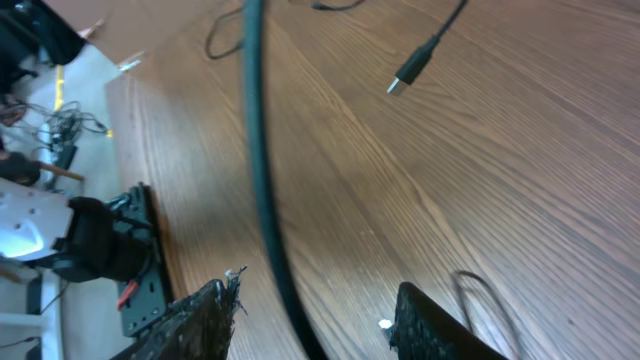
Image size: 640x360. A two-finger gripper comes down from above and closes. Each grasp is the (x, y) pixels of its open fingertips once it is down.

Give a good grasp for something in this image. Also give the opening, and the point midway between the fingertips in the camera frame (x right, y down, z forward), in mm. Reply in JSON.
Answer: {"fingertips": [[403, 58], [433, 72]], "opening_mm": 58, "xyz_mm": [157, -175, 502]}

